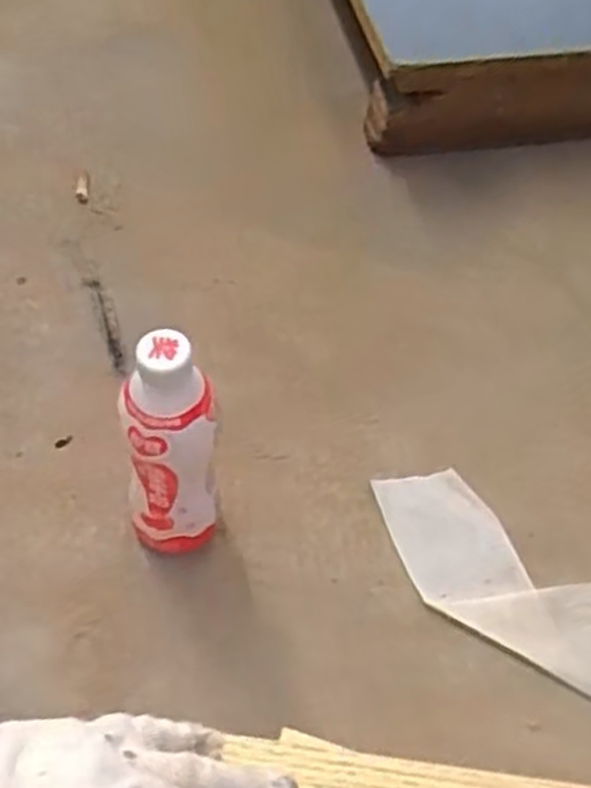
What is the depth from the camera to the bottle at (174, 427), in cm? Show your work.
Edges: (157, 328), (184, 552)
Real span across the view ≈ 14.7 cm
Span in the image = √((184 - 157)² + (552 - 328)²) = 226 px
Focal length ≈ 910 px
Distance = focal length · real span / span in the image = 910 · 14.7 / 226 = 59.2 cm
